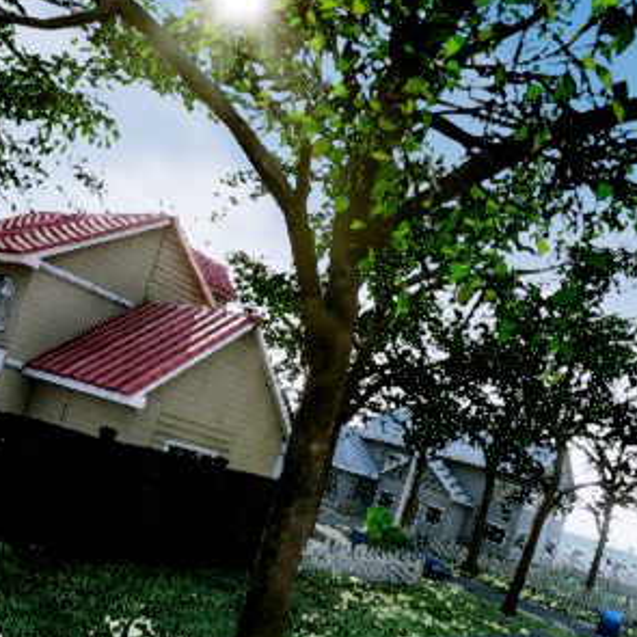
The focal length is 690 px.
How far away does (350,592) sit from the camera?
56.9 ft

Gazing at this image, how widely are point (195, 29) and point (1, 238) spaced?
21620 millimetres

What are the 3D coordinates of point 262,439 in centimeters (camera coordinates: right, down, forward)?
(-179, 394, 2154)

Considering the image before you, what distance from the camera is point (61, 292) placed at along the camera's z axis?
70.3 ft

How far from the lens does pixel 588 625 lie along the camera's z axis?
27.5 metres

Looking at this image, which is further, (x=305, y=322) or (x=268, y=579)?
(x=305, y=322)

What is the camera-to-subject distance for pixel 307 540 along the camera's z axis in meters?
17.5

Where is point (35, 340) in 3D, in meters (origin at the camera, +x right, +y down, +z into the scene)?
(-8.47, 0.79, 20.82)

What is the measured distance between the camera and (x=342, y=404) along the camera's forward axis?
19965mm

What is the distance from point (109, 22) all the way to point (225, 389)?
1024 centimetres

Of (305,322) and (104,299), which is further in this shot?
(104,299)

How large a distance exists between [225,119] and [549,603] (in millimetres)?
30814

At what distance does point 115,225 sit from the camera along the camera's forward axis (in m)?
23.2

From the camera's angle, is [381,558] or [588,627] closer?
[381,558]

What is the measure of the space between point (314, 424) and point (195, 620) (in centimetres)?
607

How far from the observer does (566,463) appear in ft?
171

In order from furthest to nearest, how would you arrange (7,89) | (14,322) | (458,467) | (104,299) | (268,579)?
1. (458,467)
2. (104,299)
3. (14,322)
4. (7,89)
5. (268,579)

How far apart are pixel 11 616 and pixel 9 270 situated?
1493 centimetres

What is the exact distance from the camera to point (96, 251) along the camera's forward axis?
22.3 m

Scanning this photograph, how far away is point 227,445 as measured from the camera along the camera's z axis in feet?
66.9

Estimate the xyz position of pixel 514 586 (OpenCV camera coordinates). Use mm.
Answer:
(6853, 9385, 22853)

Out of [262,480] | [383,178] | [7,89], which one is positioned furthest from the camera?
[262,480]

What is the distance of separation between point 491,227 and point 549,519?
52.8 m
